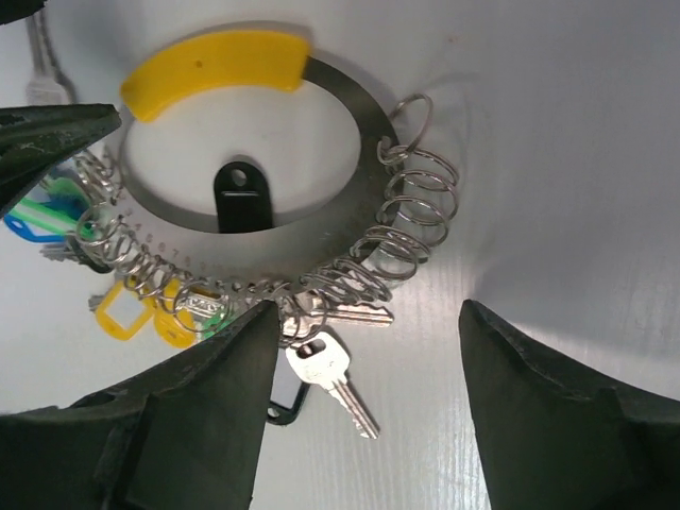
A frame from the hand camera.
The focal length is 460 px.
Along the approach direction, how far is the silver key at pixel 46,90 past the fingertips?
9.3 cm or so.
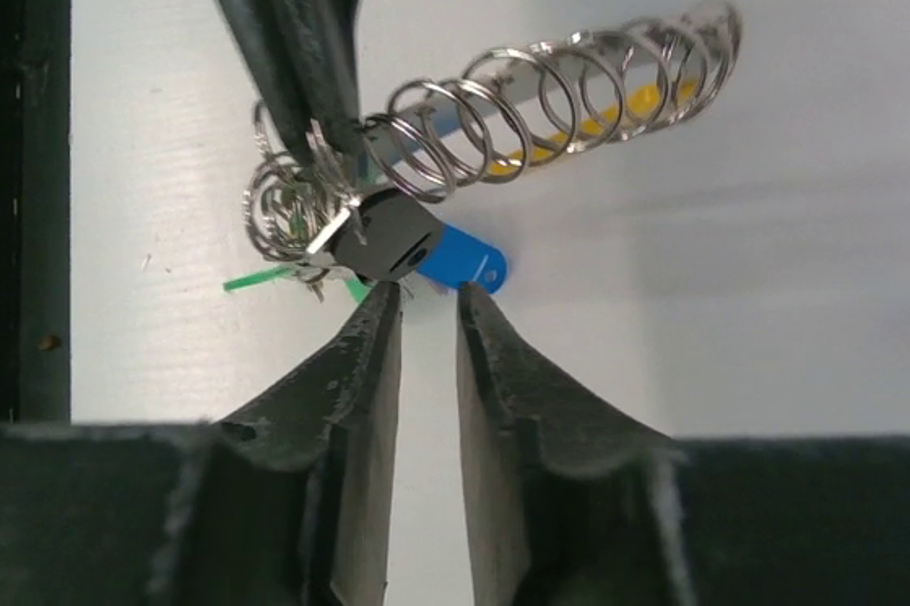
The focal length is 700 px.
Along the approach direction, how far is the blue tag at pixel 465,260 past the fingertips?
7.5 cm or so.
